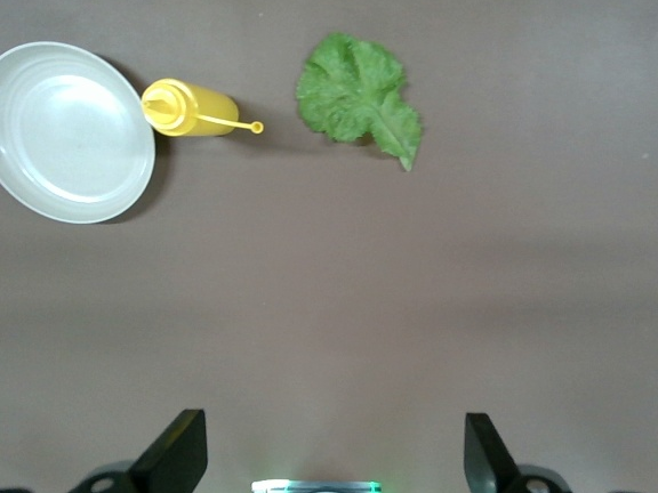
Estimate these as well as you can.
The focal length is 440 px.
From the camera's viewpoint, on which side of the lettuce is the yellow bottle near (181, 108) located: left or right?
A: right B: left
B
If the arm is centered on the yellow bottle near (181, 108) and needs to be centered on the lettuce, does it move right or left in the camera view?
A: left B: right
B
